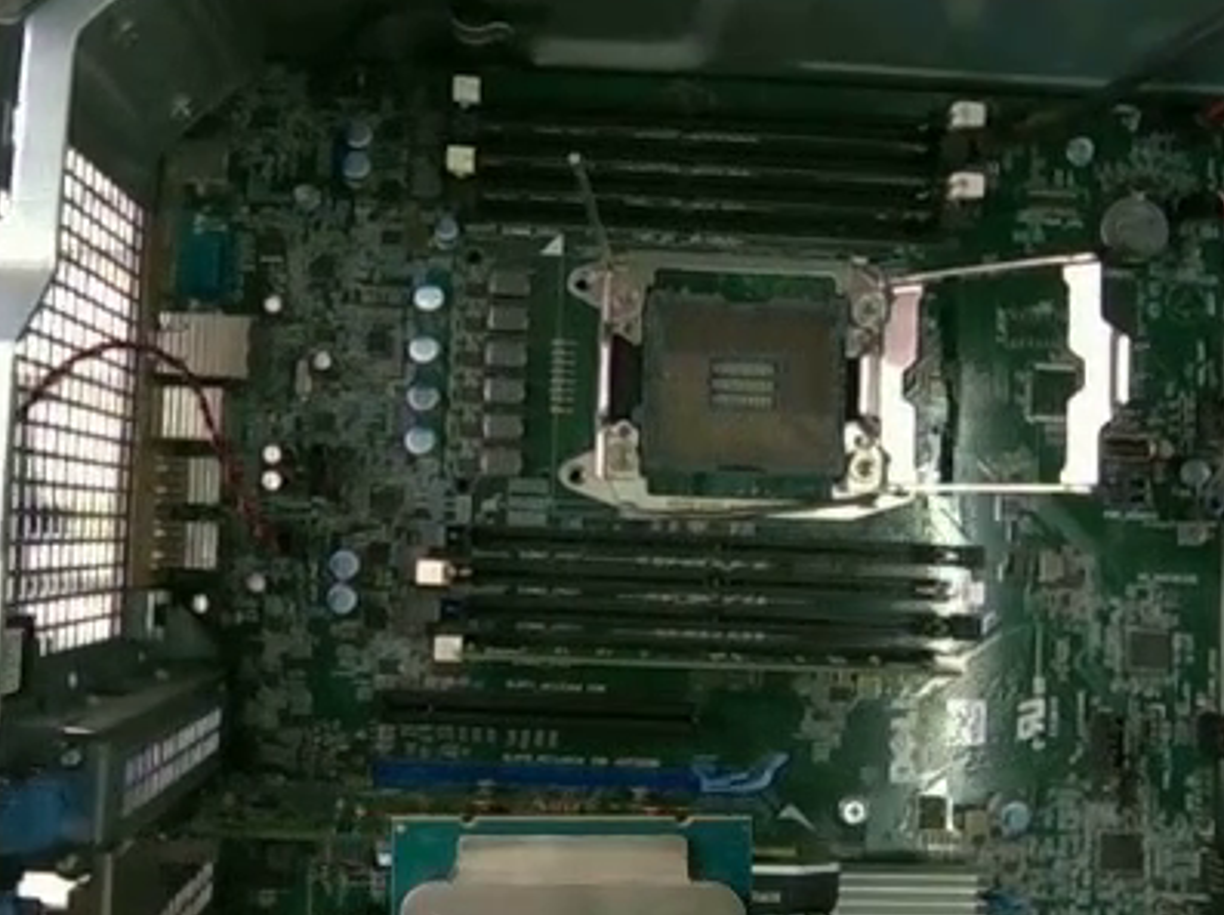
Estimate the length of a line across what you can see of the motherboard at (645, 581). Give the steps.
True size ≈ 30.4 cm
Edge pixels: (156, 567), (1217, 599)
Apparent size = √((1217 − 156)² + (599 − 567)²) = 1061 px
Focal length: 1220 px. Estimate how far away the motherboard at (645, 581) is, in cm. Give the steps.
Distance = focal length × true size / apparent size = 1220 × 30.4 / 1061 = 35.0 cm
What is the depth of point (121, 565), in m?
0.310
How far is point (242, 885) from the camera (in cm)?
34.4
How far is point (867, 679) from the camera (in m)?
0.349
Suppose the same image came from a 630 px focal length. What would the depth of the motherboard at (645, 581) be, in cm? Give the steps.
Distance = focal length × true size / apparent size = 630 × 30.4 / 1061 = 18.1 cm
